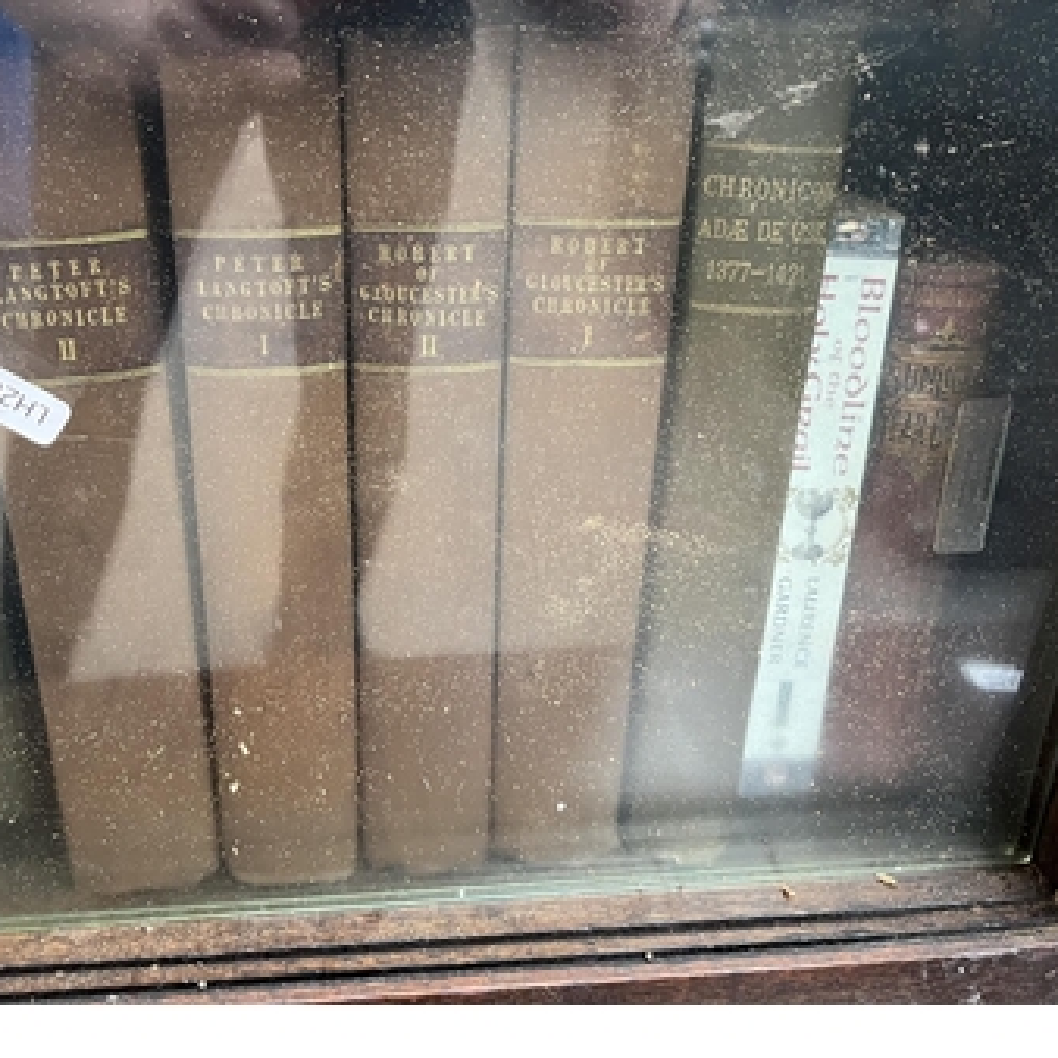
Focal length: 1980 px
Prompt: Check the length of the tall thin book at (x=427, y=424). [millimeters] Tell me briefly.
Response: around 248 mm

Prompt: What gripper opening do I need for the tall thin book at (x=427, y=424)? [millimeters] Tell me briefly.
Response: 41 mm or so.

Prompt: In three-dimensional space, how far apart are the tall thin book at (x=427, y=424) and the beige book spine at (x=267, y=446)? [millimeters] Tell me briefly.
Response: About 46 mm, straight-line.

